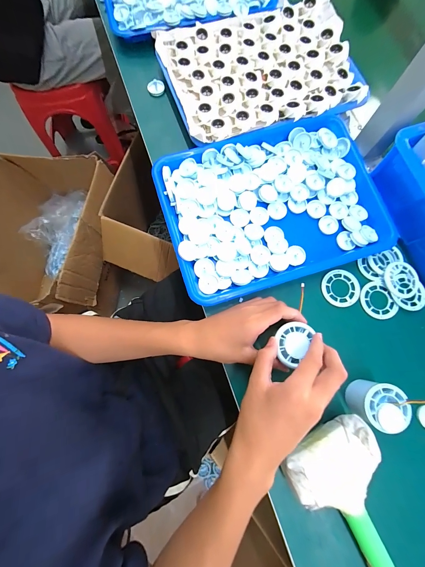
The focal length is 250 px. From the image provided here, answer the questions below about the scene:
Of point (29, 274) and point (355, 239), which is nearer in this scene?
point (355, 239)

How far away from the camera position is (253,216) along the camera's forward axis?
399 mm

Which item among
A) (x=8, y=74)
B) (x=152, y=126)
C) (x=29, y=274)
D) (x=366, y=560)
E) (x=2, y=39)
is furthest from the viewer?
(x=29, y=274)

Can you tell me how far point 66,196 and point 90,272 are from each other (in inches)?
16.48

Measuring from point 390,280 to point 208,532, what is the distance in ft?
1.307

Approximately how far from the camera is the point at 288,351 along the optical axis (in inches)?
12.29

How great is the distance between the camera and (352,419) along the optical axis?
30.7cm

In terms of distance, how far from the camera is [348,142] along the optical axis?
1.322ft

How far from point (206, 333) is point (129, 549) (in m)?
0.245

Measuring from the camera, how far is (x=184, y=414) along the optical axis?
47.8 centimetres

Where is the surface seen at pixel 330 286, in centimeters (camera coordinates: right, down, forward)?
(18.3, 0.5, 38.3)

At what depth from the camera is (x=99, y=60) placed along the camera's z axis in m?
0.763

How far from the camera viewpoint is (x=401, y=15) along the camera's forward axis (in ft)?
3.087

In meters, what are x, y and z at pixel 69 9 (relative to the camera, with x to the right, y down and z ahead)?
(-0.514, -0.986, 0.889)

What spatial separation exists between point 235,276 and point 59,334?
0.268 metres

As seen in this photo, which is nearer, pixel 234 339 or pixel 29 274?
pixel 234 339

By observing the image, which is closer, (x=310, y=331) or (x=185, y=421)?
(x=310, y=331)

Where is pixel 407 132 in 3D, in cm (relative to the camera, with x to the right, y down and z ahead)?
(26.8, -20.8, 33.9)

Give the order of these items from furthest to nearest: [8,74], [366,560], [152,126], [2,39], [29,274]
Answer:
[29,274] > [8,74] > [2,39] > [152,126] > [366,560]

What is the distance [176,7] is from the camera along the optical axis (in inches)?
18.39

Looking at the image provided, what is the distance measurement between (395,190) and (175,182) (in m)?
0.363

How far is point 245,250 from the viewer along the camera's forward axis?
38.2cm

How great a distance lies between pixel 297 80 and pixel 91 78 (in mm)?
748
